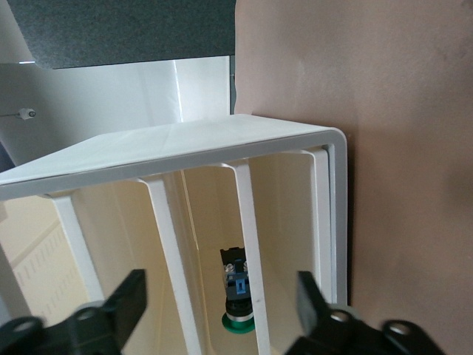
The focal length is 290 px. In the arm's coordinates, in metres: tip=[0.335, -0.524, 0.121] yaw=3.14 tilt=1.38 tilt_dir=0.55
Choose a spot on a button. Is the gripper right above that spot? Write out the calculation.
Button: at (239, 300)
Spot straight below the gripper: (411, 247)
Gap right in the picture ~ -0.060 m
Gap up in the picture ~ -0.117 m
Picture right, in the arm's axes = (cos(yaw), sin(yaw)) = (cos(3.14), sin(3.14)) = (-1.000, 0.002)
Picture up, in the arm's axes = (-sin(yaw), cos(yaw)) = (-0.002, -1.000)
Move = gap right * picture right + gap up * picture up = -0.060 * (-1.000, 0.002) + (-0.117) * (-0.002, -1.000) = (0.060, 0.117) m
New position = tip + move = (0.335, -0.524) + (0.060, 0.117) = (0.395, -0.407) m
Length of the move = sqrt(0.060**2 + 0.117**2) = 0.131 m
Lined up (within 0.02 m)? 0.131 >= 0.02, so no
